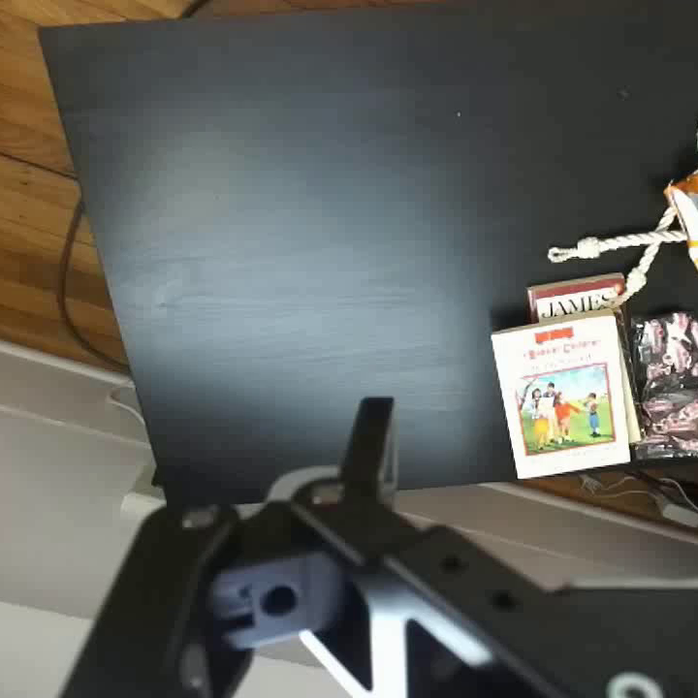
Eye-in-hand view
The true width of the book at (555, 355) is 136 millimeters.
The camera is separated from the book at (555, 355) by 788 millimeters.
